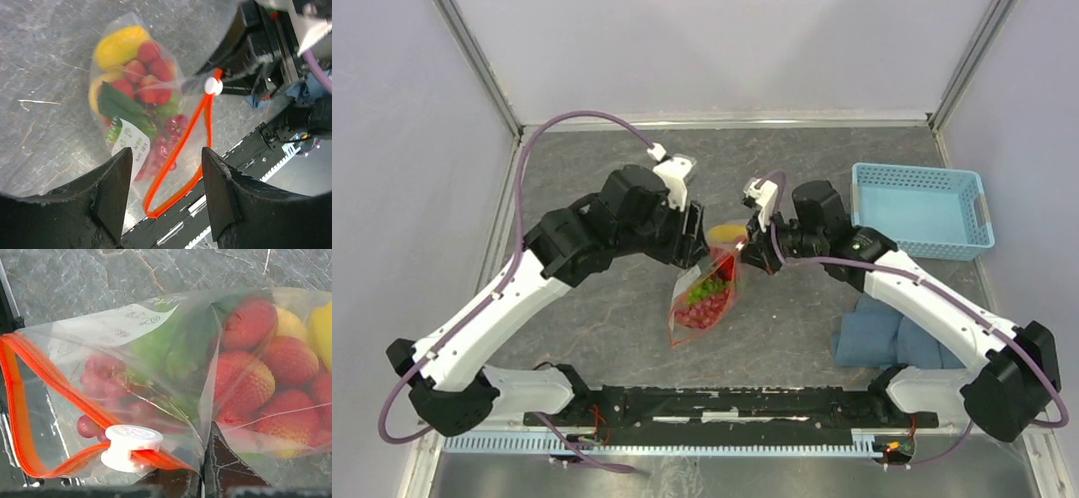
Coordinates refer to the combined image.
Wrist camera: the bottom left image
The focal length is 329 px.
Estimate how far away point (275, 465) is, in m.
0.322
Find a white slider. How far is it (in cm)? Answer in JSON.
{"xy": [132, 442], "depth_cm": 8.5}
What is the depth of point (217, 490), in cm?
7.3
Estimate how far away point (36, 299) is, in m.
0.424
